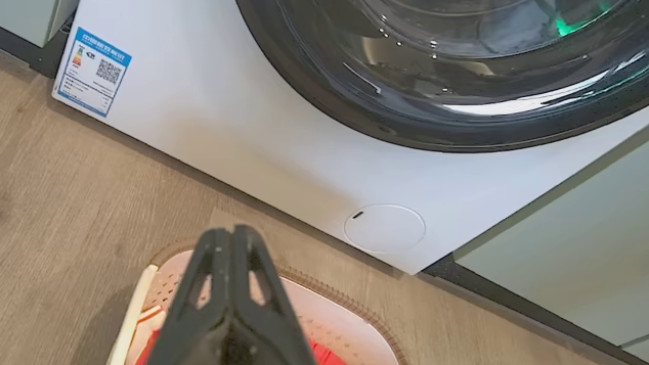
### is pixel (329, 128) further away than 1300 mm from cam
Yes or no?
No

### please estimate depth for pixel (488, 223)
733 mm

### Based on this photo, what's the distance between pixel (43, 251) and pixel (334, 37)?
385 mm

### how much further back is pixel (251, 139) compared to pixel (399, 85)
96 mm

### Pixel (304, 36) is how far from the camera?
500 mm

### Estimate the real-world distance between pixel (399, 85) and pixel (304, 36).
113 mm

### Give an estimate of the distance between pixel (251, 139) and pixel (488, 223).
348 mm

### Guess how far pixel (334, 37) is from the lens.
508 mm

